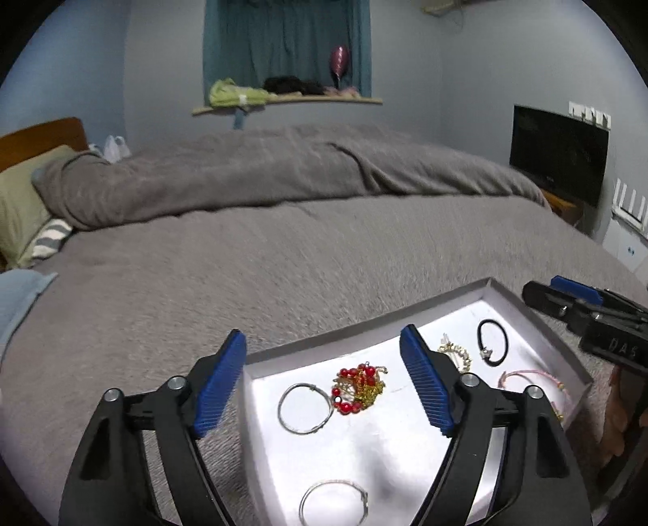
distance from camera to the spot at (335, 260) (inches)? approximately 14.4in
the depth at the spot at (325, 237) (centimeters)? approximately 42.4cm
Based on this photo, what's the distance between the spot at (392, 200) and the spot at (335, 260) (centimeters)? approximately 28.7cm
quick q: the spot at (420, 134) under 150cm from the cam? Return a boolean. false
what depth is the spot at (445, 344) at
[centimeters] approximately 22.4cm
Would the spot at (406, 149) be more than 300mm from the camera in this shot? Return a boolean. true
